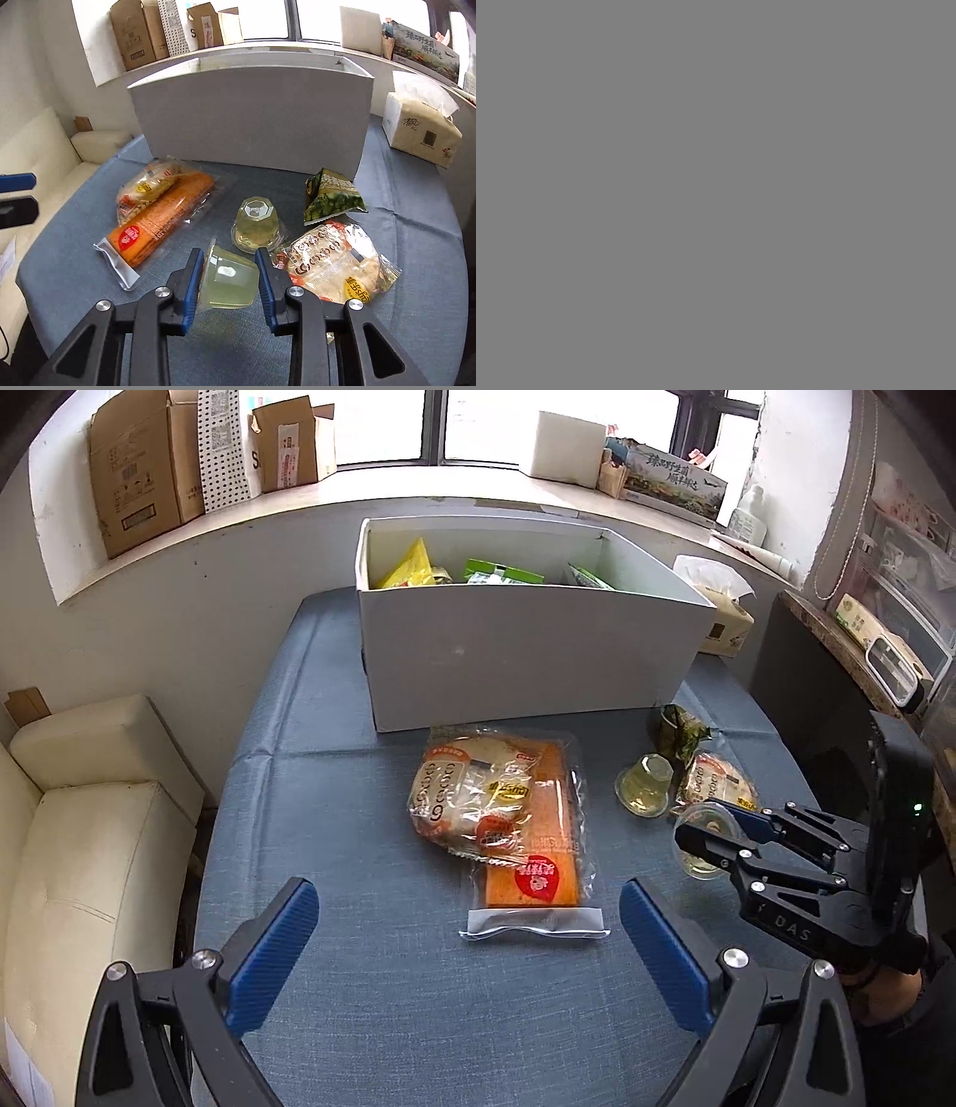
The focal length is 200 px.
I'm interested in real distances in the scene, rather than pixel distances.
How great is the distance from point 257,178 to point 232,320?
151 mm

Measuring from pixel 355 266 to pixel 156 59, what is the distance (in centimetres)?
91.6

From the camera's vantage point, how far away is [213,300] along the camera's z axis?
94 mm

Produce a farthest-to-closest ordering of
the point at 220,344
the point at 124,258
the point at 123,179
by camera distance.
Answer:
the point at 123,179 → the point at 124,258 → the point at 220,344

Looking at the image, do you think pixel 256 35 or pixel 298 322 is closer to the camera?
pixel 298 322

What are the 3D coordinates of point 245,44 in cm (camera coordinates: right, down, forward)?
(4.0, -59.6, 63.4)

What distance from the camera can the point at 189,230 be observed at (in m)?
0.182

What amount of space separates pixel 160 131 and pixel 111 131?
76.6cm

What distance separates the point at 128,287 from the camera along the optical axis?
0.134 metres

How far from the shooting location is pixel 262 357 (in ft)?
0.321

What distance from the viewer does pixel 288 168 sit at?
224mm

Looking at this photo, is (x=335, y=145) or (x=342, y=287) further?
(x=335, y=145)

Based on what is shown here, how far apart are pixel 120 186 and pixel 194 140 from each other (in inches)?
4.90

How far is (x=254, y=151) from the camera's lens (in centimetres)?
22.3

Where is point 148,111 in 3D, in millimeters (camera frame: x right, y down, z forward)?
(-115, -108, 227)

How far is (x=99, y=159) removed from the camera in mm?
856

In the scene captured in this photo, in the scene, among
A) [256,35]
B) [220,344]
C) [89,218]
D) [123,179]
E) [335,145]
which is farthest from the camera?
[256,35]

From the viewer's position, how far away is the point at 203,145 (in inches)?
9.46

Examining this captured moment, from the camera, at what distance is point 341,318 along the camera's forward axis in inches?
2.45

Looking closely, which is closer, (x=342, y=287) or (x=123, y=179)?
(x=342, y=287)

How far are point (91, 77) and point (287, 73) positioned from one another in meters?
0.931

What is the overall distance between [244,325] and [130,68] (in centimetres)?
105.0

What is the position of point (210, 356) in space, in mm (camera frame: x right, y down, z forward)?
(-17, 111, 101)
